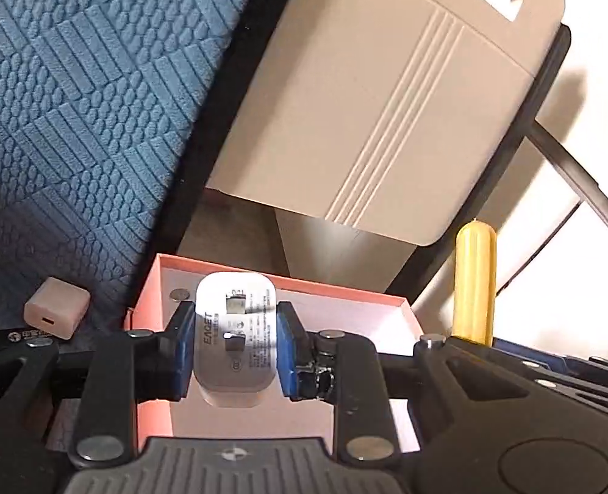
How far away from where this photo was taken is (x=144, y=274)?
1.404ft

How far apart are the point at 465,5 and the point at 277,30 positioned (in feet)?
0.612

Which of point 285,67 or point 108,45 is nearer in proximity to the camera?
point 108,45

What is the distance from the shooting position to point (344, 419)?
0.074 m

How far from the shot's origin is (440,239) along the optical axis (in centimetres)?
54.4

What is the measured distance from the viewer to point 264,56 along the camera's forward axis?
333mm

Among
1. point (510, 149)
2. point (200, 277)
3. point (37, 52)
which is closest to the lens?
point (37, 52)

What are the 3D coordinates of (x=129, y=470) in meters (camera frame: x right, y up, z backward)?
(-0.023, -0.032, -0.056)

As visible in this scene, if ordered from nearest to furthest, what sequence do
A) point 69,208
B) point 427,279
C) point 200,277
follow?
point 69,208
point 200,277
point 427,279

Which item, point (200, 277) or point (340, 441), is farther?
point (200, 277)

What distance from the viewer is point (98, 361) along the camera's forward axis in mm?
85

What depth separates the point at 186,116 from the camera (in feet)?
1.121

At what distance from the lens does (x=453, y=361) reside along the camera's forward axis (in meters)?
0.098

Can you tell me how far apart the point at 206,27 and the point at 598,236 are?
1.626ft

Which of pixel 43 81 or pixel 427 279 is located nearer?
pixel 43 81

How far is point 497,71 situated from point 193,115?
0.311m

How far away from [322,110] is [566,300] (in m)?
0.387

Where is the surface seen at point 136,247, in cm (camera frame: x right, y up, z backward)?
(-15.5, -0.2, -40.6)

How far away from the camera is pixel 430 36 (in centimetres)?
37.2

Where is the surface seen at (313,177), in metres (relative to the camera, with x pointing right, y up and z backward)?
(0.009, 0.064, -0.423)

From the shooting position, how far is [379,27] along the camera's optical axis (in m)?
0.352

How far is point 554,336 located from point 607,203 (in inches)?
6.96

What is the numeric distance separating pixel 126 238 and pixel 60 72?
0.162 metres
